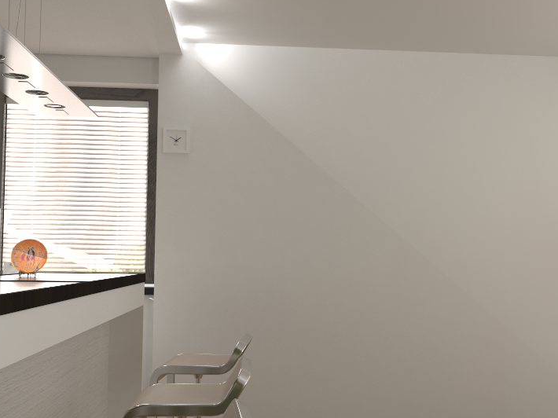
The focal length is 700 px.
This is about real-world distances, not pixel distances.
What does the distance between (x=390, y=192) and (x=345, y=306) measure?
87 centimetres

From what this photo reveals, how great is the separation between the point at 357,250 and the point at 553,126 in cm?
171

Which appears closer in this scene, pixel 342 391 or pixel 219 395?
pixel 219 395

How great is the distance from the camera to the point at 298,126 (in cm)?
499

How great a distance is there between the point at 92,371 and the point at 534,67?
146 inches

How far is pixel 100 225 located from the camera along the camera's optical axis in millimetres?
5175

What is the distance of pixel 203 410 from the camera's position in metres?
2.34

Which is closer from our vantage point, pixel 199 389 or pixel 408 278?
pixel 199 389

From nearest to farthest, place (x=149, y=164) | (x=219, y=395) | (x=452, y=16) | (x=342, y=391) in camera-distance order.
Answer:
(x=219, y=395) < (x=452, y=16) < (x=342, y=391) < (x=149, y=164)

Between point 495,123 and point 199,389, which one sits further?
point 495,123

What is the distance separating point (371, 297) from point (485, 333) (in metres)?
0.87

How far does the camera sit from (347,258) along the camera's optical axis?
16.2ft

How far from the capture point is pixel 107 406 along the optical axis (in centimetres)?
427

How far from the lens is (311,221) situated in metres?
4.94

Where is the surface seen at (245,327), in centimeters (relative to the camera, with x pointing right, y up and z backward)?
(-23, -83, -487)

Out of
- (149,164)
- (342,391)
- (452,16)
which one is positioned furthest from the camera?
(149,164)

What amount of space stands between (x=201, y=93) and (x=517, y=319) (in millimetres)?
2782

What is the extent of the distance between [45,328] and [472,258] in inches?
137

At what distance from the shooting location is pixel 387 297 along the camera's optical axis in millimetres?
4927

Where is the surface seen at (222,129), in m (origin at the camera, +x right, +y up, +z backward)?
(-0.40, 0.56, -4.96)

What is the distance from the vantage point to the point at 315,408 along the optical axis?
485 cm

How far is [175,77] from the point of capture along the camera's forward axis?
4.97 m

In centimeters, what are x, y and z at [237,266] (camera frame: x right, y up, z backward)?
(-29, -41, -490)
